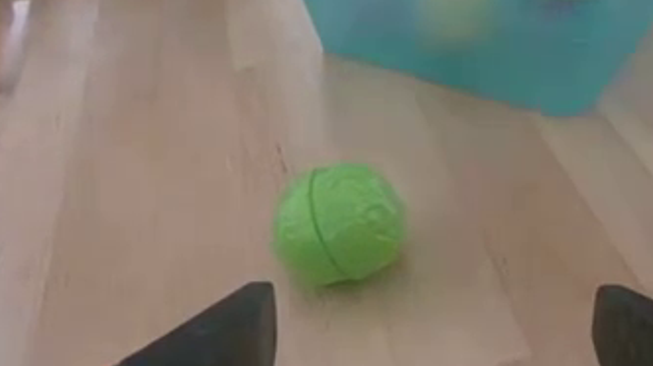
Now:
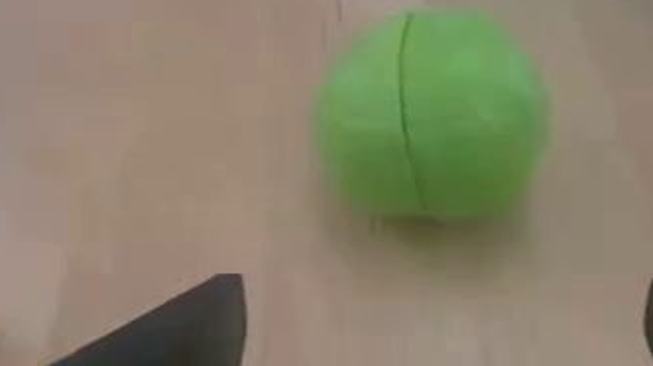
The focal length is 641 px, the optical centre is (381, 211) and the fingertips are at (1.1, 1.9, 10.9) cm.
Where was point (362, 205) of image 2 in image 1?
[305, 280]
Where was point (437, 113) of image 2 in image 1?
[335, 222]
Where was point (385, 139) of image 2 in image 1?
[309, 242]
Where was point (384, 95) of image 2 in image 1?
[305, 219]
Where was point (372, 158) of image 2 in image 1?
[304, 253]
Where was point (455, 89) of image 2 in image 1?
[342, 208]
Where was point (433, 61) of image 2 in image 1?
[329, 196]
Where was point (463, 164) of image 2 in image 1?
[358, 247]
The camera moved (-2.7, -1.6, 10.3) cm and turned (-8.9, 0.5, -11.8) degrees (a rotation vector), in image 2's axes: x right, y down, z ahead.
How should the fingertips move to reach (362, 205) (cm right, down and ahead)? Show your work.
Same point in image 1: (305, 280)
Lens distortion: small
With the camera's turn undone = (305, 280) rotated by (8.9, -0.5, 11.8) degrees = (297, 163)
Disparity in x = 297 - 362 = -65 px
Pixels from centre = 297 - 381 = -84 px
Depth = (focal length * move right - pixels from centre * move ahead) / disparity = (641 * (-2.7) - (-84) * 10.3) / (-65) = (-1730.7 - (-865.2)) / (-65) = -865.5 / (-65) = 13.3 cm
Right of the camera = (x - centre x) * depth / focal length = (362 - 381) * 13.3 / 641 = -0.4 cm
Down from the camera = (y - centre y) * depth / focal length = (205 - 211) * 13.3 / 641 = -0.1 cm
Offset = (right, down, depth) - fingertips = (-0.4, -0.1, 13.3) - (1.1, 1.9, 10.9) = (-1.5, -2.0, 2.4) cm
Would closing now pinch that exact spot? no
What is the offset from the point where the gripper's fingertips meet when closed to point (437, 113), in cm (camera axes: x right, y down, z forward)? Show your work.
Same point in image 1: (335, 222)
Lens distortion: small
With the camera's turn undone = (335, 222) rotated by (8.9, -0.5, 11.8) degrees = (338, 112)
Disparity in x = 338 - 437 = -99 px
Pixels from centre = 338 - 381 = -43 px
Depth = (focal length * move right - pixels from centre * move ahead) / disparity = (641 * (-2.7) - (-43) * 10.3) / (-99) = (-1730.7 - (-442.9)) / (-99) = -1287.8 / (-99) = 13.0 cm
Right of the camera = (x - centre x) * depth / focal length = (437 - 381) * 13.0 / 641 = 1.1 cm
Down from the camera = (y - centre y) * depth / focal length = (113 - 211) * 13.0 / 641 = -2.0 cm
Offset = (right, down, depth) - fingertips = (1.1, -2.0, 13.0) - (1.1, 1.9, 10.9) = (0.0, -3.9, 2.1) cm
Would closing now pinch that exact spot? no
